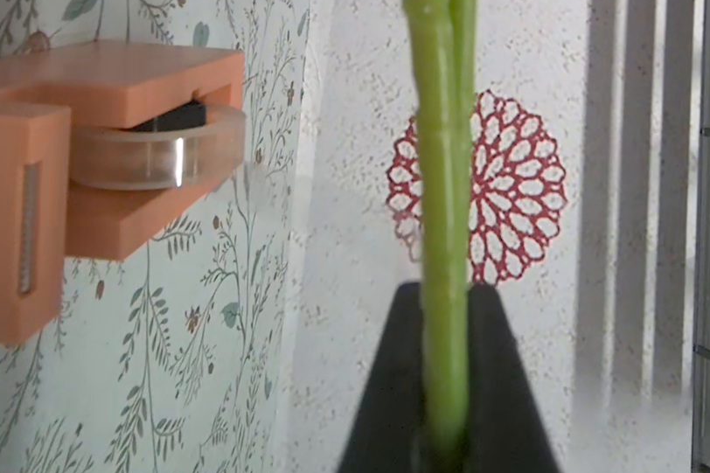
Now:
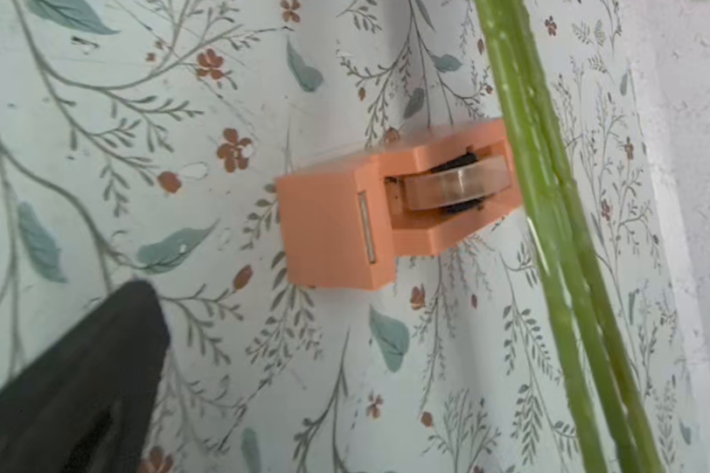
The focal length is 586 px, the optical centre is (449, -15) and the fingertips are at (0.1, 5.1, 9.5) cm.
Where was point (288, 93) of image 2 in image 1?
out of view
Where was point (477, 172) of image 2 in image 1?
[202, 143]
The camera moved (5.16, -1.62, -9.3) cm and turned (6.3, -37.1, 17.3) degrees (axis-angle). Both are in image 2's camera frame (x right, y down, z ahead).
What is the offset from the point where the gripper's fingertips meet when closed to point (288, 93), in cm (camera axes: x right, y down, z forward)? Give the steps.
Match in image 1: out of view, so can't triangulate
Depth ~ 28.3 cm
Right of the camera ~ -7.8 cm
Down from the camera ~ 4.9 cm
Offset = (right, down, depth) - fingertips = (-7.8, 4.9, 28.3) - (0.1, 5.1, 9.5) = (-7.9, -0.2, 18.8) cm
Between the fingers? no
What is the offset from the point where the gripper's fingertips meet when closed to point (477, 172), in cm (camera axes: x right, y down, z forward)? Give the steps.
Match in image 1: (202, 143)
Lens distortion: small
Corrected for the turn = (202, 143) rotated by (-6.3, 37.1, -17.3) degrees = (661, 220)
Disparity in x = 661 - 477 = 184 px
Pixels from centre = 661 - 449 = 212 px
Depth = (focal length * move right - pixels from centre * move ahead) / disparity = (586 * 5.16 - 212 * (-9.3)) / 184 = (3023.76 - (-1971.6)) / 184 = 4995.36 / 184 = 27.1 cm
Right of the camera ~ 1.3 cm
Down from the camera ~ 8.1 cm
Offset = (right, down, depth) - fingertips = (1.3, 8.1, 27.1) - (0.1, 5.1, 9.5) = (1.2, 3.0, 17.6) cm
Between the fingers? no
